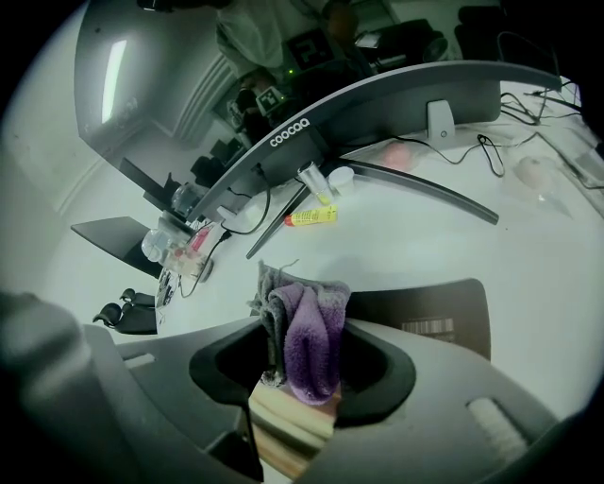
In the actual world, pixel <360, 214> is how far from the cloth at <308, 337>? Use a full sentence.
distance from pixel <360, 214> to the cloth at <308, 337> is roughly 13.8 centimetres
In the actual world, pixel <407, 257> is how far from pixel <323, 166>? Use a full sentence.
distance from pixel <407, 257> to pixel <323, 166> is roughly 16.8 centimetres
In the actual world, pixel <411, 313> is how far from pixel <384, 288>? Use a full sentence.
distance from pixel <411, 313> to pixel <384, 288> is roughly 2.9 centimetres
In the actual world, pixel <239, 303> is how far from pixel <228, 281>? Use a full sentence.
distance from pixel <239, 303> to pixel <228, 281> is roughly 7.3 centimetres
